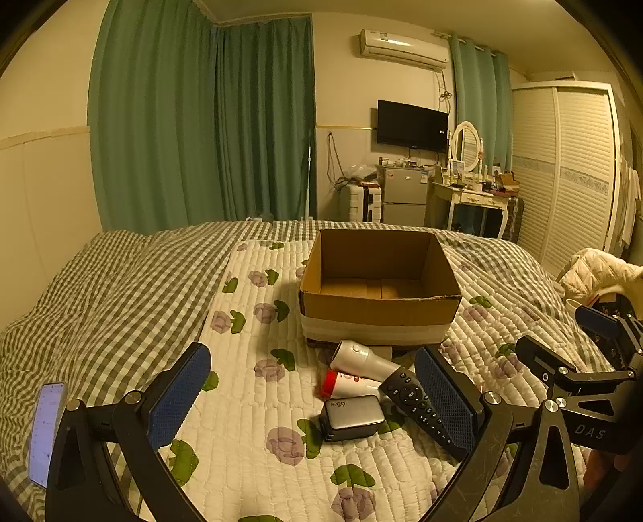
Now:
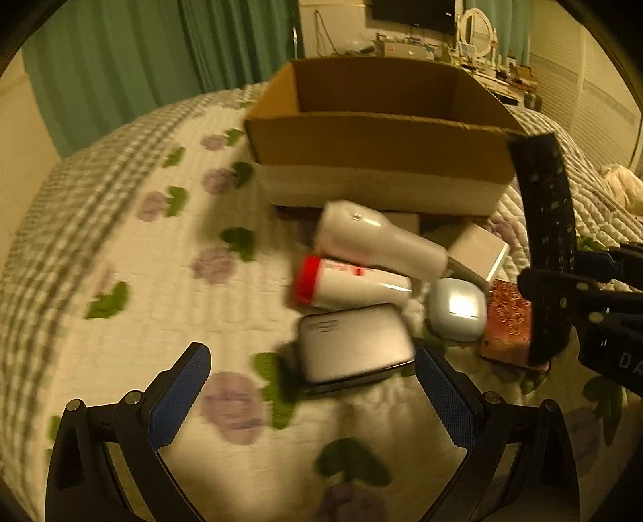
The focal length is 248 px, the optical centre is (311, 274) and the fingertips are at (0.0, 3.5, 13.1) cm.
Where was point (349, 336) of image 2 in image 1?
[351, 409]
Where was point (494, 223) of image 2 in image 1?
[444, 346]
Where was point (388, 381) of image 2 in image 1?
[371, 437]
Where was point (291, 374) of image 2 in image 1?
[318, 431]
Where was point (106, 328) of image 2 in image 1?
[206, 397]
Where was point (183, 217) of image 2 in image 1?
[243, 335]
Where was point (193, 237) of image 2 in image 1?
[252, 350]
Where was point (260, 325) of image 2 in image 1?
[300, 405]
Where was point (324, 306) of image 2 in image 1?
[336, 397]
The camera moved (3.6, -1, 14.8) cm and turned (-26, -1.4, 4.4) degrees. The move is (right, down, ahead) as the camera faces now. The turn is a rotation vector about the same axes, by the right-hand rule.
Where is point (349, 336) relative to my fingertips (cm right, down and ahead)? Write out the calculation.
Same point in image 1: (351, 409)
Lens distortion: too large to triangulate
Estimated depth ~ 13.2 cm
Right of the camera = (x - centre x) * depth / focal length = (349 - 311) * 13.2 / 248 = 2.0 cm
Down from the camera = (y - centre y) * depth / focal length = (336 - 274) * 13.2 / 248 = 3.3 cm
From the fingertips = (right, down, depth) - fingertips = (2.0, 3.3, 13.2) - (0.0, 3.5, 13.1) = (2.0, -0.2, 0.1) cm
If I closed now, would that point be between the fingertips? maybe
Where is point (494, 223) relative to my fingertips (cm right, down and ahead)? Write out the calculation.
Same point in image 1: (444, 346)
Lens distortion: too large to triangulate
Estimated depth ~ 19.8 cm
Right of the camera ~ 18.6 cm
Down from the camera ~ -5.3 cm
From the fingertips = (right, down, depth) - fingertips = (18.6, -5.3, 19.8) - (0.0, 3.5, 13.1) = (18.6, -8.8, 6.7) cm
If I closed now, would that point be between the fingertips? no
